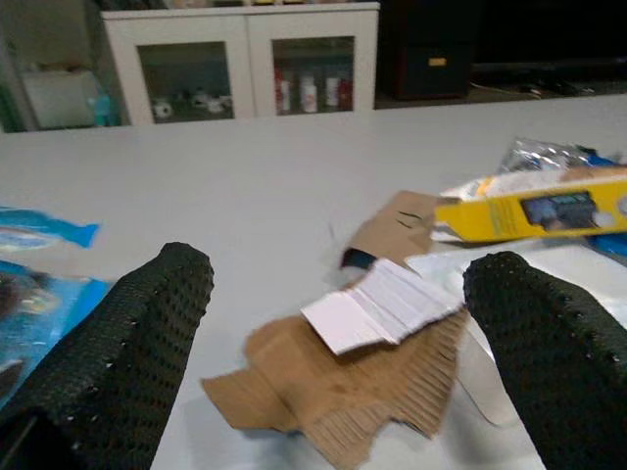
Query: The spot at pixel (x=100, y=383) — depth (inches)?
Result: 2.2 in.
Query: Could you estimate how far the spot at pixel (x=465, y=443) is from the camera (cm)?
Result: 17.3 cm.
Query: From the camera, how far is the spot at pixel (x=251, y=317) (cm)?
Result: 24.8 cm.
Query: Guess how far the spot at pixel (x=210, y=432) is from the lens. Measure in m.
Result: 0.182 m.
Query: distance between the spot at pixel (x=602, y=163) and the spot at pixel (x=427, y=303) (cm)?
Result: 24.1 cm.
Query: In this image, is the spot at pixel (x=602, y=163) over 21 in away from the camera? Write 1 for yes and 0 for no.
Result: 0
